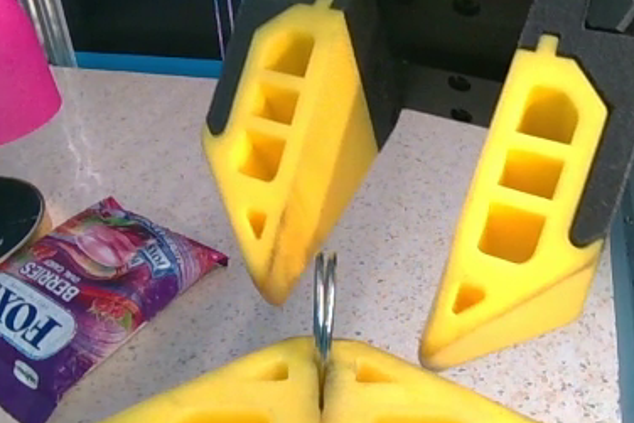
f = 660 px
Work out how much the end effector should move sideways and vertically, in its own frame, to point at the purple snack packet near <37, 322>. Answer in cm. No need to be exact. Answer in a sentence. It's 18 cm left and 21 cm down in the gripper's frame.
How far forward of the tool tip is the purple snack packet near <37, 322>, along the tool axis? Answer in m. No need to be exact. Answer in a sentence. The approach-axis offset between the TCP and the purple snack packet near <37, 322> is 0.24 m.
